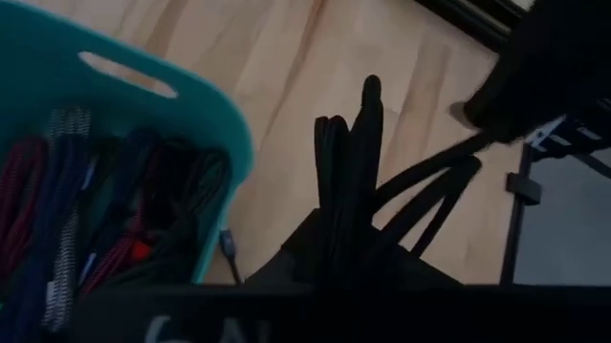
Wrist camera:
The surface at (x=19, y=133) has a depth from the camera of 23 centimeters.
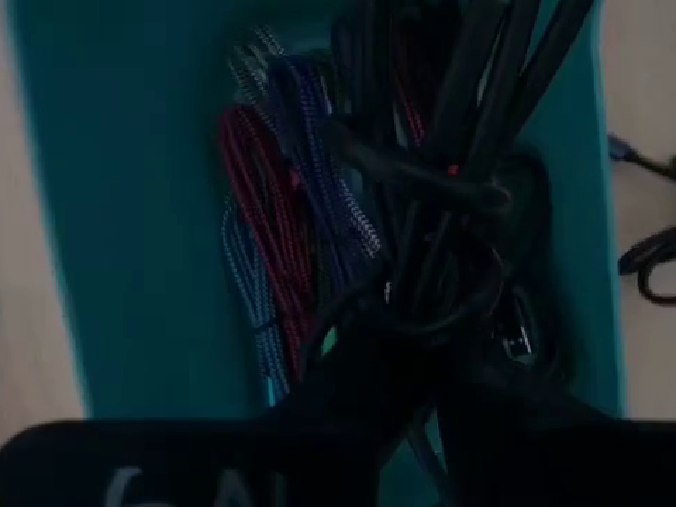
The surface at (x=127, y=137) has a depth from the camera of 18 centimeters.
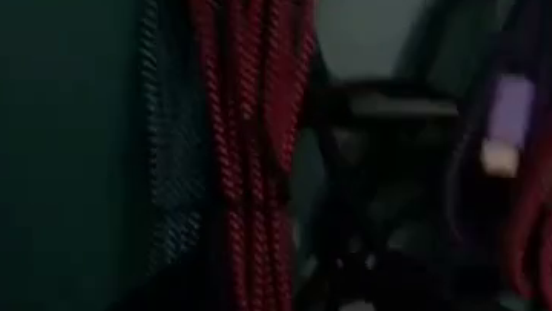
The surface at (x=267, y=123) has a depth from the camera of 10 centimeters.
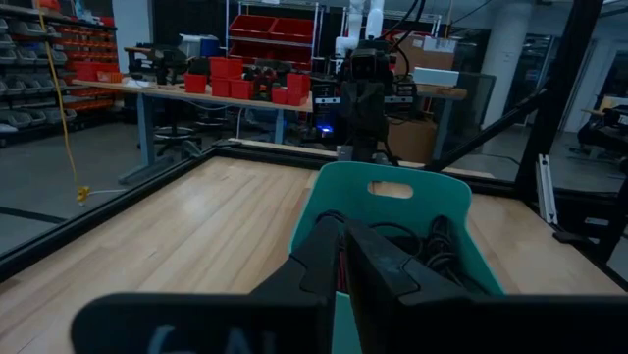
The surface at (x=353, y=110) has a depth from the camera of 54 centimeters.
